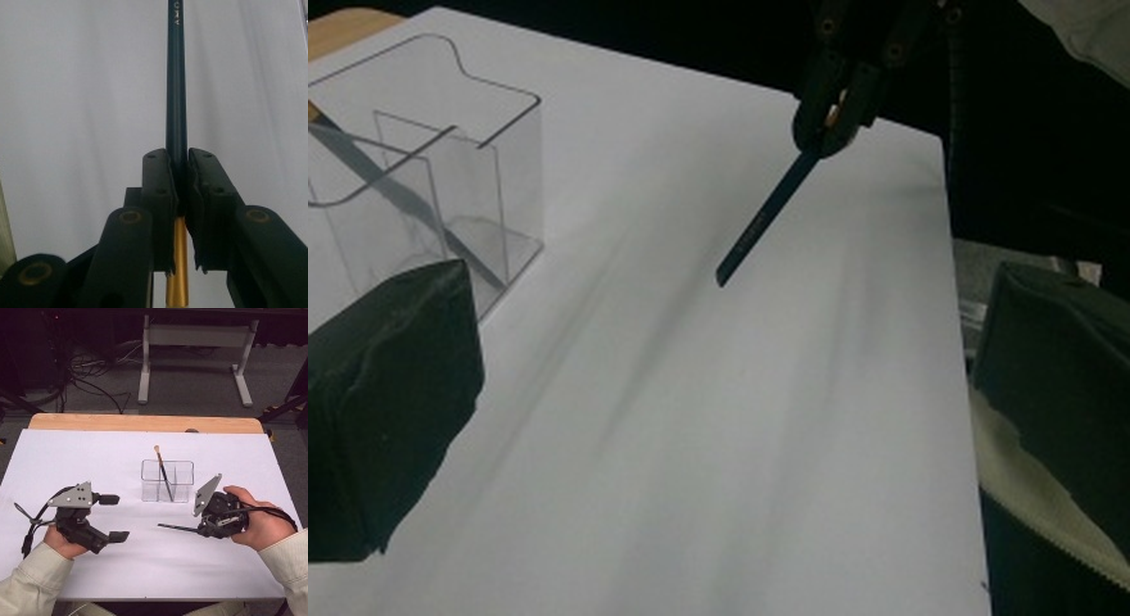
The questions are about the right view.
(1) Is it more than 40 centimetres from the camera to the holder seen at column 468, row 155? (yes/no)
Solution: no
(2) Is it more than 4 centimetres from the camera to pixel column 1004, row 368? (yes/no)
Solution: yes
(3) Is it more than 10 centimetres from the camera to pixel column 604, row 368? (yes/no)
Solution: yes
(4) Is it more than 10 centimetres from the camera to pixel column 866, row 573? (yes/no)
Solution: yes
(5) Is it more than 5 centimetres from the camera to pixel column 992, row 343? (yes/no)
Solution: yes
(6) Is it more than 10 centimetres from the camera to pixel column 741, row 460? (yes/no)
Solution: yes
